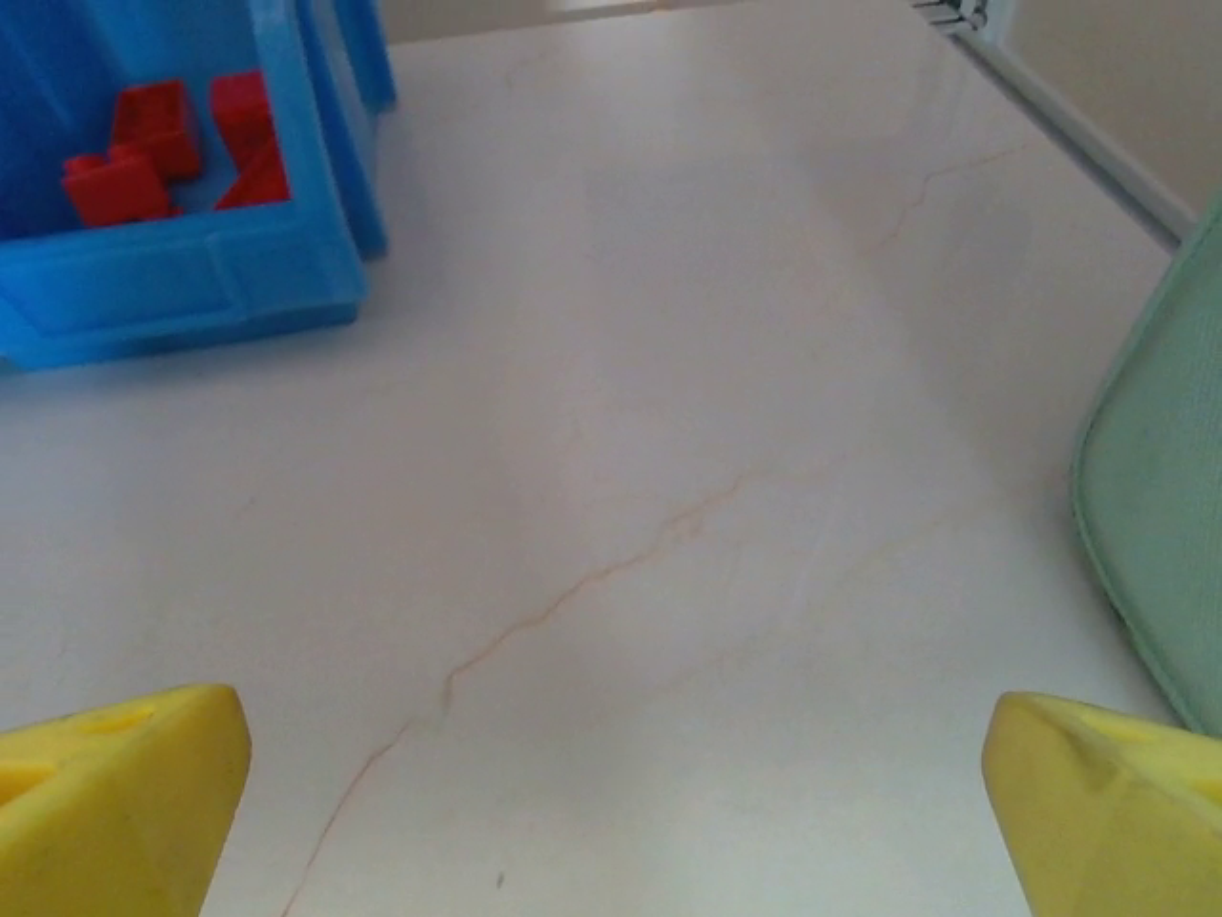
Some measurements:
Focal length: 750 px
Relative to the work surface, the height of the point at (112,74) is 0.03 m.
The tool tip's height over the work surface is 0.08 m.
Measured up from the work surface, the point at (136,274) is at 0.04 m.
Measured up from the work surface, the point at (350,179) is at 0.04 m.
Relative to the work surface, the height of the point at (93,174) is 0.04 m.
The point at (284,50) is 0.10 m above the work surface.
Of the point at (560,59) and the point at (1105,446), the point at (560,59) is lower.
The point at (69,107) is 0.04 m above the work surface.
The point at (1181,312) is 0.06 m above the work surface.
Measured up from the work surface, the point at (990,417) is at 0.00 m.
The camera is 0.18 m above the work surface.
